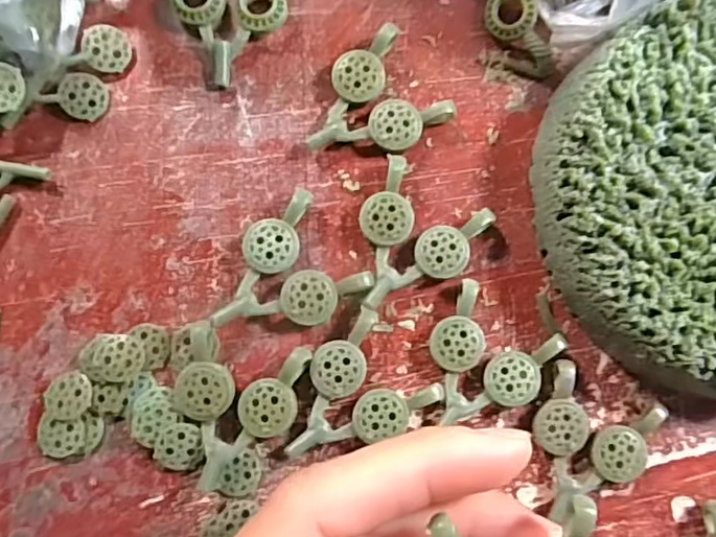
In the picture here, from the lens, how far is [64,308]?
0.159m

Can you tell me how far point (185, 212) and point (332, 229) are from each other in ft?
0.126

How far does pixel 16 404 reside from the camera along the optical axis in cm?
15.6

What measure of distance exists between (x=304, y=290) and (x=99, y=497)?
70mm

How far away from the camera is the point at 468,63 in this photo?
167mm

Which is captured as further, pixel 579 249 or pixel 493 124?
pixel 493 124

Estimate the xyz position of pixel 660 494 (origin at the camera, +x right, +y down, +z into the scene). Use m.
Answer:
(0.080, 0.060, 0.152)

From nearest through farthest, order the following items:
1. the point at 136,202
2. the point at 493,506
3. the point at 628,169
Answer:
the point at 493,506 < the point at 628,169 < the point at 136,202

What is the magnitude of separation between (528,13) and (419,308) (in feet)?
0.280

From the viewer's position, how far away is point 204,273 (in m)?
0.160

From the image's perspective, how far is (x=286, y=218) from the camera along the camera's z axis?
157 mm

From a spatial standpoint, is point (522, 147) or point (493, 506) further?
point (522, 147)

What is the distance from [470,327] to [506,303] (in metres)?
0.014

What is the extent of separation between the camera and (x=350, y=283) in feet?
0.505

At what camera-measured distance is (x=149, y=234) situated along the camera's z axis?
161mm

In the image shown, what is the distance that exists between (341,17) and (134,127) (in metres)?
0.063

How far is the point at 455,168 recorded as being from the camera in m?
0.164

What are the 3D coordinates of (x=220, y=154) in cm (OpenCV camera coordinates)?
(-3.6, -3.0, 16.4)

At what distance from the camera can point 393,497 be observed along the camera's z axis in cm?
10.6

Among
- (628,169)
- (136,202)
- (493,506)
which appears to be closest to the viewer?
(493,506)

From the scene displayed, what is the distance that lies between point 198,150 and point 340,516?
10.3 centimetres

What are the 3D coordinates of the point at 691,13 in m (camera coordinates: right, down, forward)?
(0.084, -0.064, 0.146)
